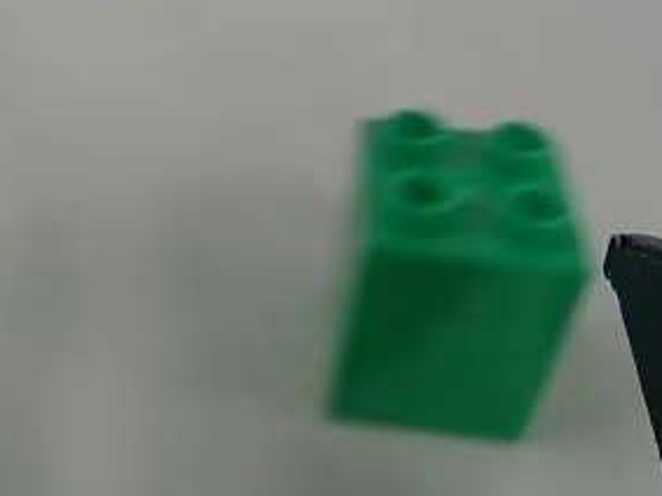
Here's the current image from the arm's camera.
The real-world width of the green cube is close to 0.03 m.
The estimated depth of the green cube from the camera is 0.13 m.
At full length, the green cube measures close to 0.05 m.
